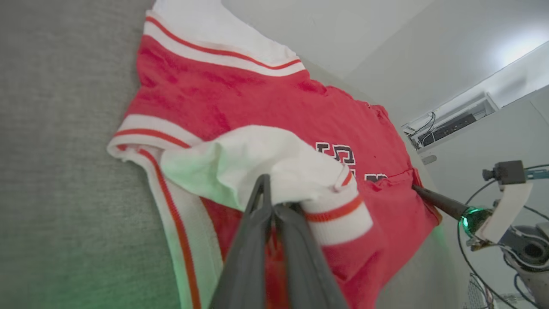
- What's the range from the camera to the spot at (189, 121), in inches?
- 5.6 inches.
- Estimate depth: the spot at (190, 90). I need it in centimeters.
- 16.2 centimeters.
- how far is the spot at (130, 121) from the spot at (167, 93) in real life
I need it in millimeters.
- 35 millimeters.
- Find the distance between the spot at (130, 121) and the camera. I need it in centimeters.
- 11.8 centimeters.
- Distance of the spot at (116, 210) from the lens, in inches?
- 3.9 inches.
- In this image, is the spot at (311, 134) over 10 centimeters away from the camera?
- Yes.
